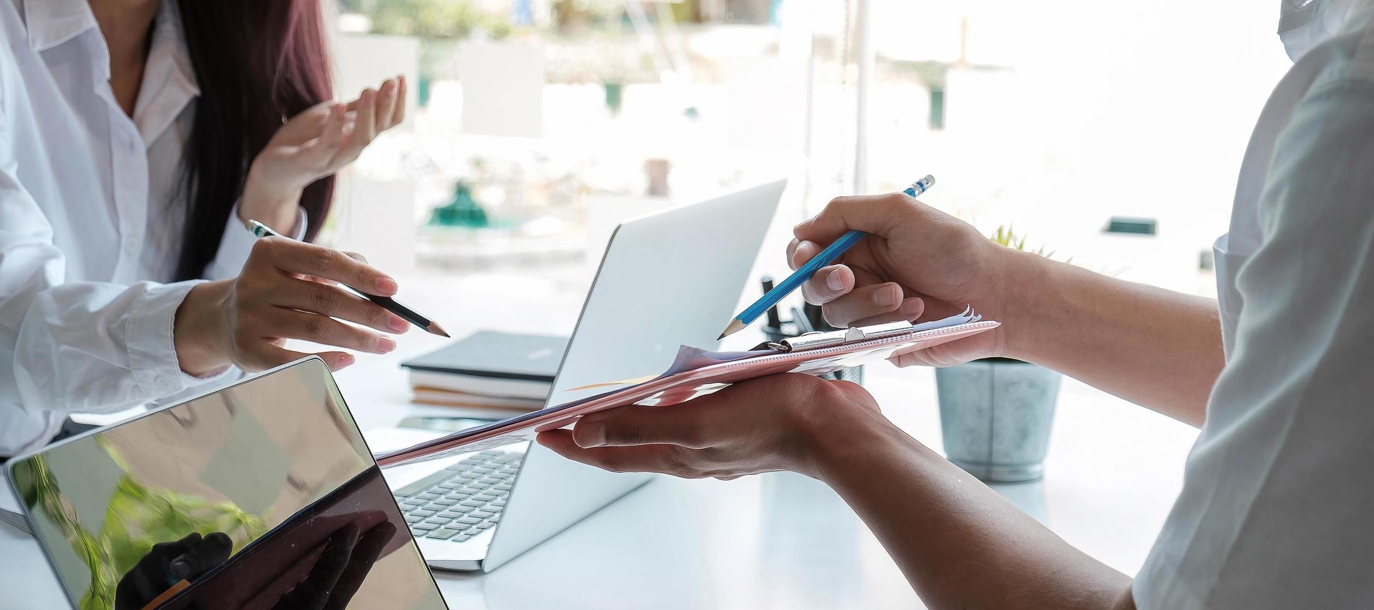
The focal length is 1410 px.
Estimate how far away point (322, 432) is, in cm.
61.5
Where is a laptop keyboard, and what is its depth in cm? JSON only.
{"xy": [461, 496], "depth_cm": 86.0}
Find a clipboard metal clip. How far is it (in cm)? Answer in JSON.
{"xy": [837, 337], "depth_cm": 67.0}
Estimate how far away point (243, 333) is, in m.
0.838
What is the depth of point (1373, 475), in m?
0.508
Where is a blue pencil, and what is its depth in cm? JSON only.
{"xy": [810, 268], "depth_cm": 84.1}
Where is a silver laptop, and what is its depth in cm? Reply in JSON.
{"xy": [603, 347], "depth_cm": 74.8}
